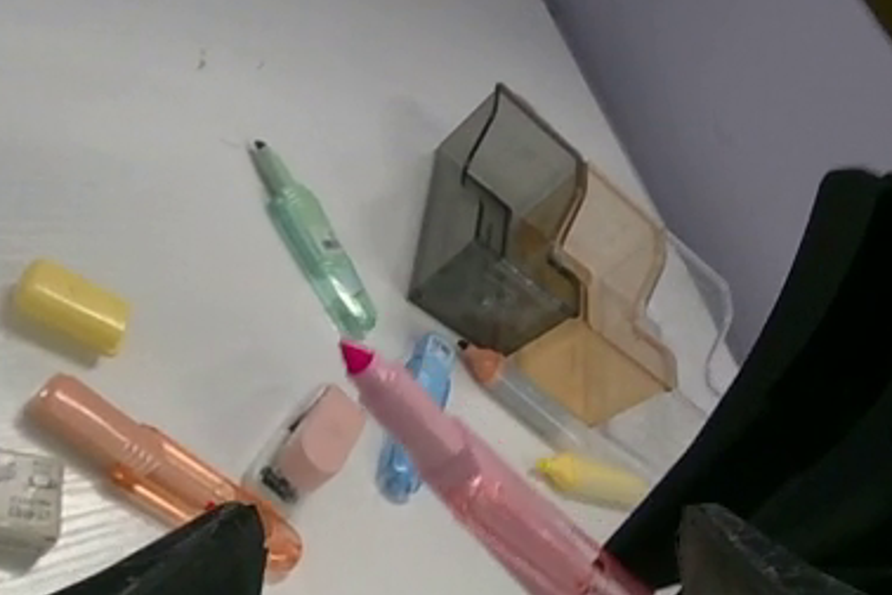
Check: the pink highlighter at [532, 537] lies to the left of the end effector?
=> No
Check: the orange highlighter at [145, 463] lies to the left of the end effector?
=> Yes
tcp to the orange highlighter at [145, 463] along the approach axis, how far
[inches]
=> 5in or so.
